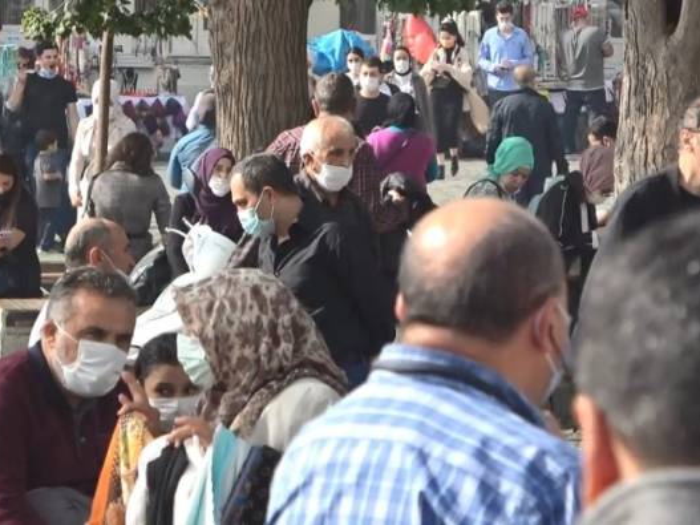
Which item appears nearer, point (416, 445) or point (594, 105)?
point (416, 445)

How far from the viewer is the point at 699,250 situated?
11.7 feet

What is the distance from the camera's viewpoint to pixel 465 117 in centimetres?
4930

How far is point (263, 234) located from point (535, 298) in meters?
9.38

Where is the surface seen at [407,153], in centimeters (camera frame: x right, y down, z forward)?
(32, -60, 2510)

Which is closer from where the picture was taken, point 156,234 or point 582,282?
point 582,282

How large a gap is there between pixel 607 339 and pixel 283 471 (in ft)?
9.62

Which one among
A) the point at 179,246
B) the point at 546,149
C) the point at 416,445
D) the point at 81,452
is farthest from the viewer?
the point at 546,149

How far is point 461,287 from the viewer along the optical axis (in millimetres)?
6076

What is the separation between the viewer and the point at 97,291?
10776 millimetres

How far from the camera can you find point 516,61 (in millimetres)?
50834

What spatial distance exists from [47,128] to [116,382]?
88.2 feet

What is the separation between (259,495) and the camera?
8975 millimetres

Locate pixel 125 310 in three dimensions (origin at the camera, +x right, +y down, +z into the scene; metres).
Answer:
(-0.54, 0.11, 10.89)

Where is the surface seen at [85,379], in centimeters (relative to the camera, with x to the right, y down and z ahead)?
(-62, 27, 1055)

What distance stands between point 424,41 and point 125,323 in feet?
142

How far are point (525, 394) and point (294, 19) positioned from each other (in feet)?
56.6

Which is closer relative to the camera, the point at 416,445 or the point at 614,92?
the point at 416,445

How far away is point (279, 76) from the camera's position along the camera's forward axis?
2339cm

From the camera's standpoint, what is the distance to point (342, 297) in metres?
15.0

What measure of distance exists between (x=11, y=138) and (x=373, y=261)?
73.6 ft

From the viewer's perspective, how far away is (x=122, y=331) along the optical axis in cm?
1087

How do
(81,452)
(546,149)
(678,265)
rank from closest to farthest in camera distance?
(678,265)
(81,452)
(546,149)
